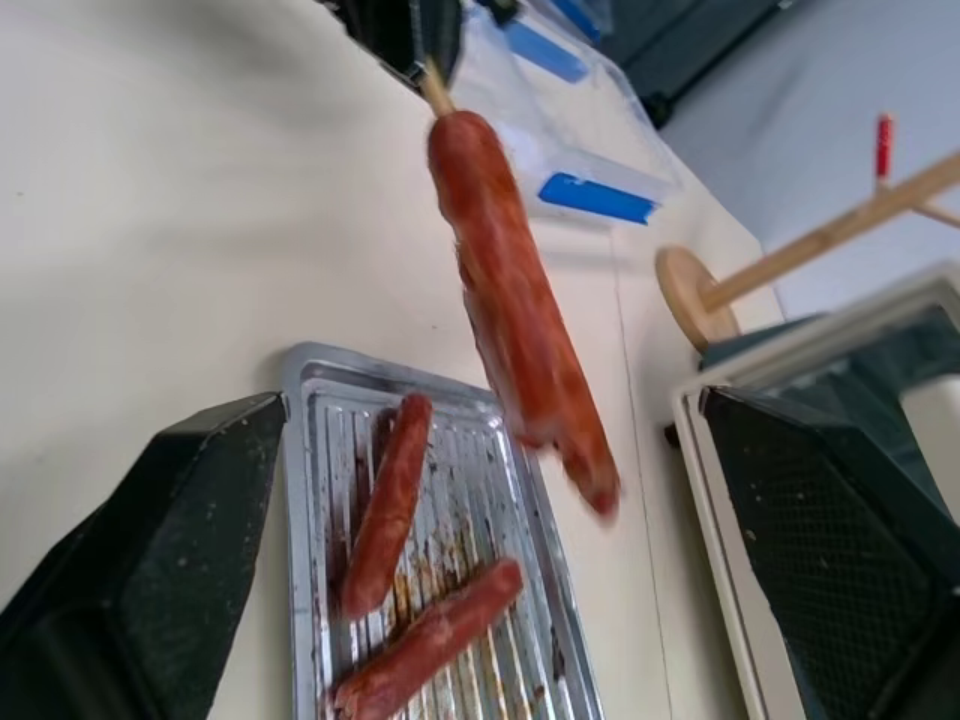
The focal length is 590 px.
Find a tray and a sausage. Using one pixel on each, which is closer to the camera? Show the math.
Tray: pixel (485, 506), depth ≈ 25.4 cm
Sausage: pixel (452, 623), depth ≈ 20.2 cm
Compare the depths: 20.2 < 25.4
Closer: sausage
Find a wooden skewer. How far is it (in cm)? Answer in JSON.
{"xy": [431, 86], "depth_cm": 15.3}
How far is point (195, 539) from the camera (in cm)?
6.7
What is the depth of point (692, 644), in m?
0.33
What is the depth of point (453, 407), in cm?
26.5
